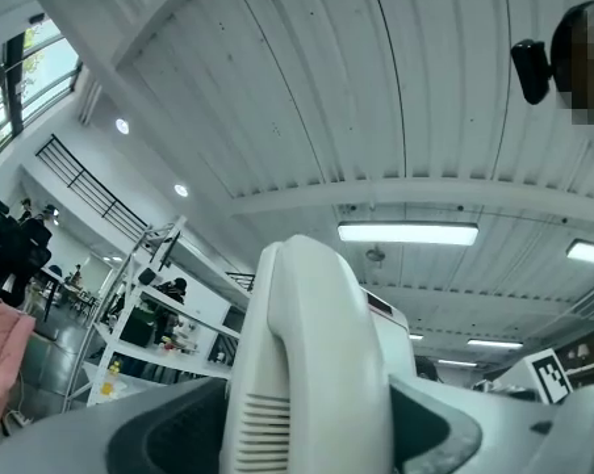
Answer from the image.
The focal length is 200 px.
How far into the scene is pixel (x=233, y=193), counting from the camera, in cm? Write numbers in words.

two hundred forty-six centimetres

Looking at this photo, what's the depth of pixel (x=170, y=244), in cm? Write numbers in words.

one hundred twenty-eight centimetres

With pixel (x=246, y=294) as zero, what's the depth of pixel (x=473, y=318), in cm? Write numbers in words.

seventy-nine centimetres

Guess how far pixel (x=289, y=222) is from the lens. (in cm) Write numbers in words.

two hundred sixty centimetres

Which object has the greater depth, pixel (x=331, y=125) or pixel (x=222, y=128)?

pixel (x=222, y=128)

